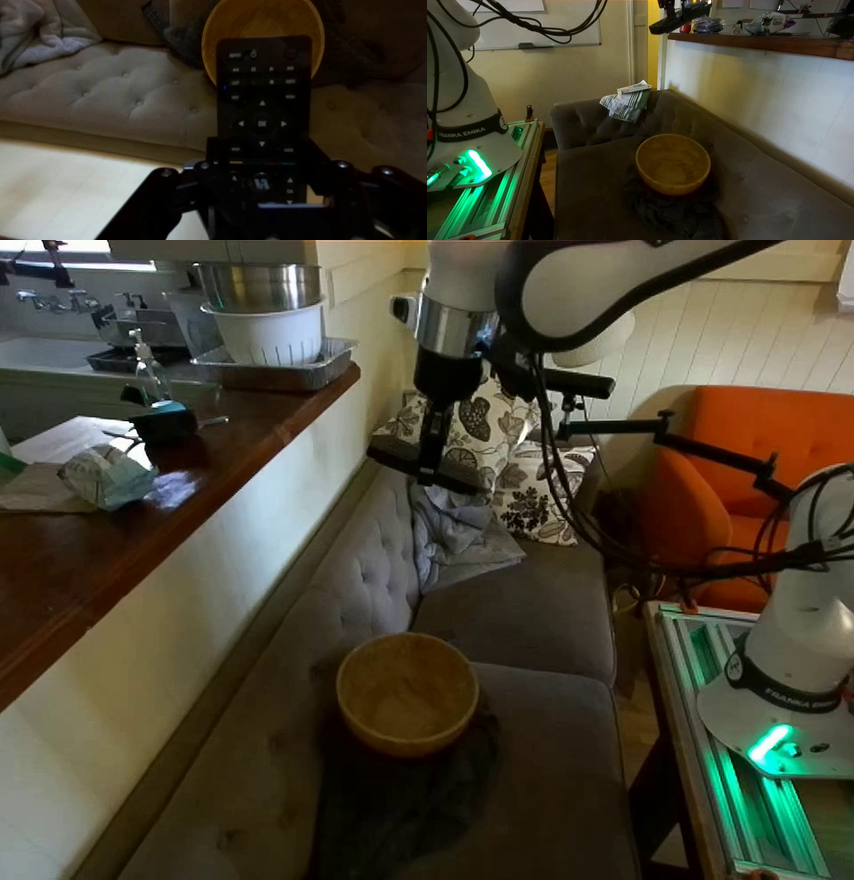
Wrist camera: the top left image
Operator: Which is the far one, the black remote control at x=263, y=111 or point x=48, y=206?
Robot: Point x=48, y=206
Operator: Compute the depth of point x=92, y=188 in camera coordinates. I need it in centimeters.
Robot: 62.1 centimeters
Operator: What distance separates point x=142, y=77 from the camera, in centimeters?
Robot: 76.4 centimeters
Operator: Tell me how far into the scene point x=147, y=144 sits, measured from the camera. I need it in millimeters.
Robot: 690 millimeters
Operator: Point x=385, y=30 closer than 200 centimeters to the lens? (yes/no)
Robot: Yes
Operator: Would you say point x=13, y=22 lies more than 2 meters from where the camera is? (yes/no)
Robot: No
